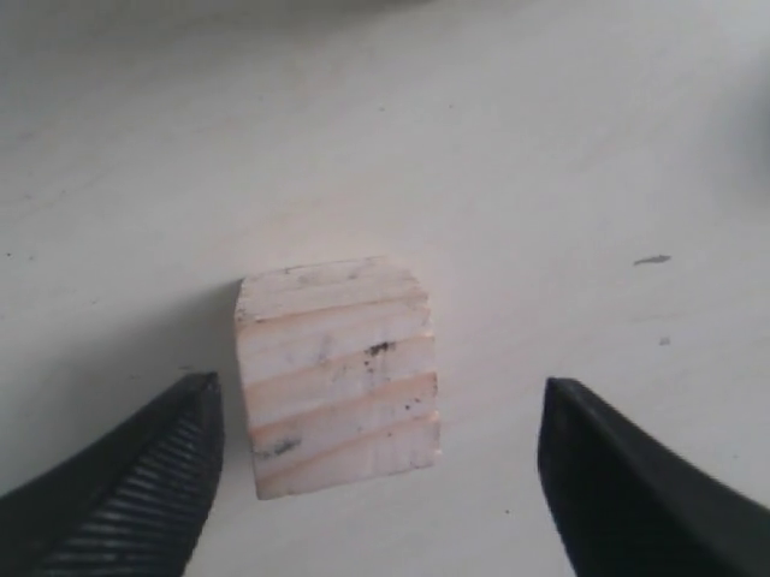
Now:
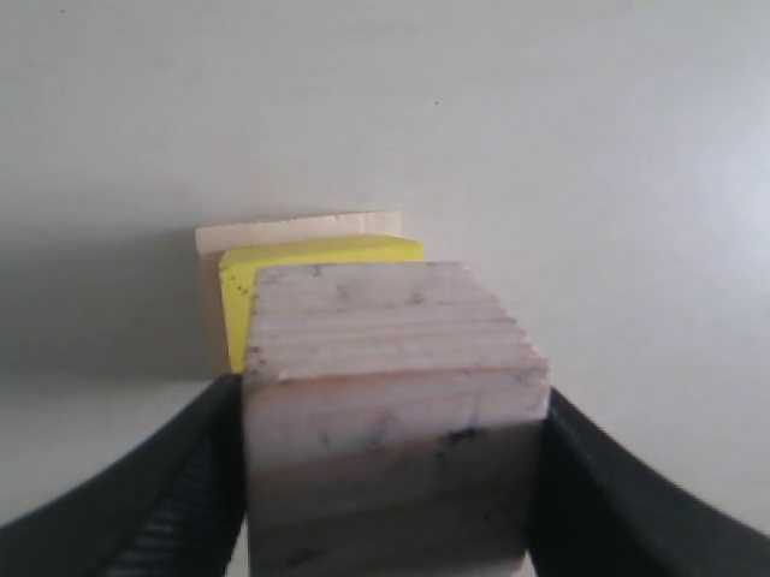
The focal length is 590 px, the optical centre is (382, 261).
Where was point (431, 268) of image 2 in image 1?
moved
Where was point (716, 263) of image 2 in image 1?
out of view
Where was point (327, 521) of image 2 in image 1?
on the gripper
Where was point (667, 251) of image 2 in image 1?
out of view
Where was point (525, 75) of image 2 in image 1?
out of view
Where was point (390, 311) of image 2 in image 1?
moved
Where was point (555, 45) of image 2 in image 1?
out of view
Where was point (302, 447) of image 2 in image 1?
moved
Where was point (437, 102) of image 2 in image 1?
out of view
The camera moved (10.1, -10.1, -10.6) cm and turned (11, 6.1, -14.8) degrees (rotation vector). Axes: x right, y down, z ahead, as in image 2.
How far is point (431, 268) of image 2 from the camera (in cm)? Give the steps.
Same point in image 1: it moved, so can't triangulate
Estimated depth: about 13.1 cm
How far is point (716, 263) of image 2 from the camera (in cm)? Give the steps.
Same point in image 1: out of view, so can't triangulate
Estimated depth: about 36.5 cm
